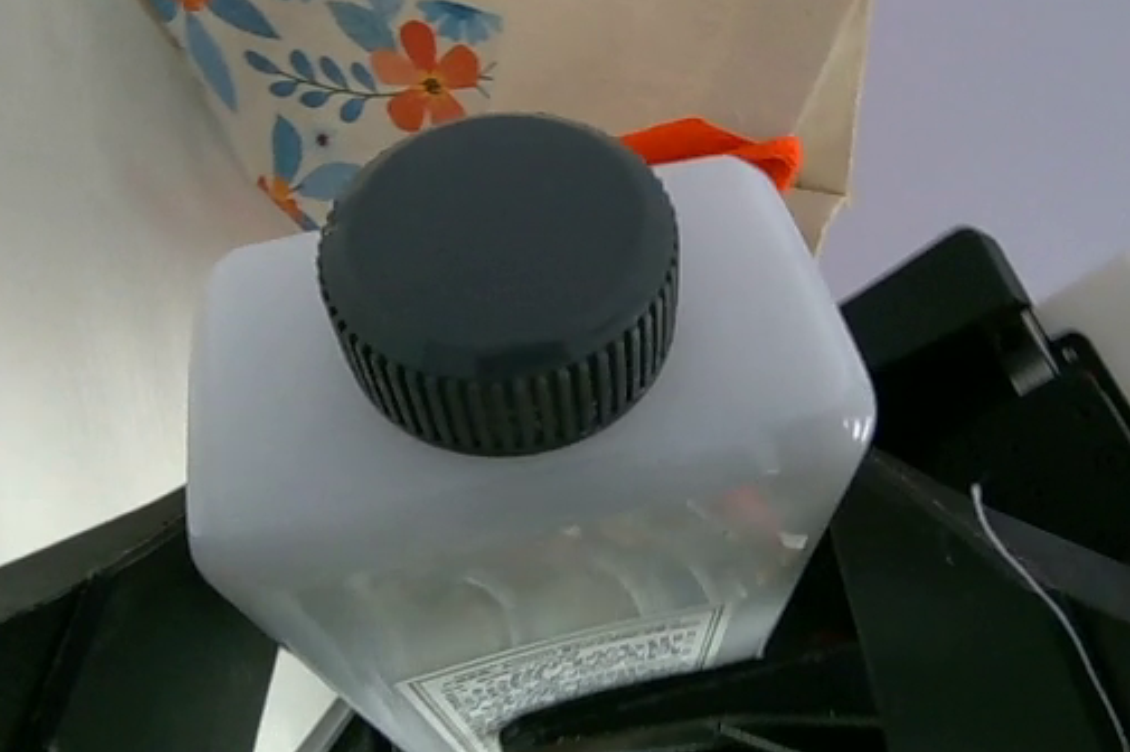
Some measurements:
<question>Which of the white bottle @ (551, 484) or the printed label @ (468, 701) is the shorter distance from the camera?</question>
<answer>the white bottle</answer>
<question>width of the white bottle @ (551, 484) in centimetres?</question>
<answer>7.7 cm</answer>
